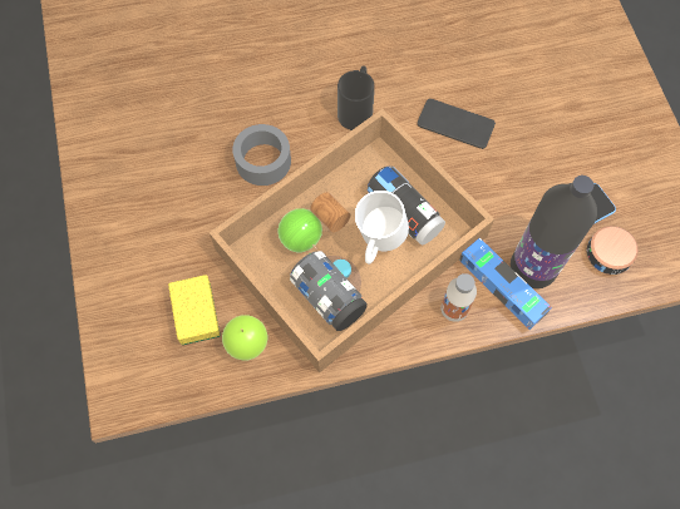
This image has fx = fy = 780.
Is the cylinder located at (330, 212) nearer than 3 meters to the camera or not? Answer in JSON. Answer: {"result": true}
For this image, determine the depth of the bottle located at (555, 232). Report lengths in m. Answer in JSON. Answer: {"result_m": 1.20}
What distance separates the jar located at (328, 290) from the camera? Report lengths in m. Answer in JSON. Answer: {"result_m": 1.31}
The phone located at (456, 123) to the jar located at (328, 290), how far? Report lengths in m. Answer in JSON. Answer: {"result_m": 0.46}
What's the distance to the phone located at (456, 123) from the camera position? Report lengths in m. Answer in JSON. Answer: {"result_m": 1.53}
